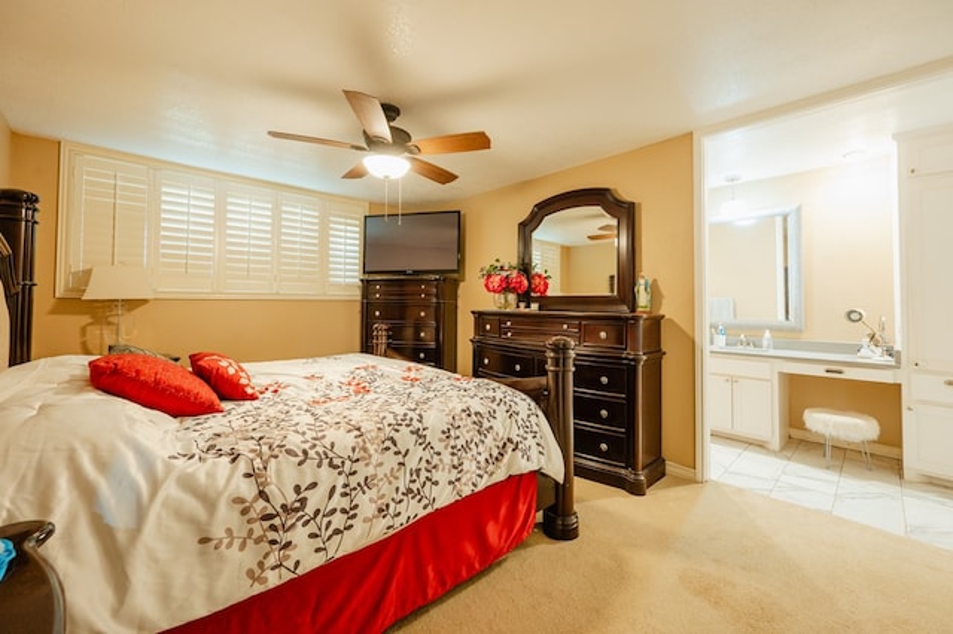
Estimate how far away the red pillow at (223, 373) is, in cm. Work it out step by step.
Edges: (201, 352), (250, 400)
Real size ≈ 31.2 cm
Apparent size = √((250 − 201)² + (400 − 352)²) = 69 px
Focal length ≈ 400 px
Depth = focal length × real size / apparent size = 400 × 31.2 / 69 = 180.9 cm
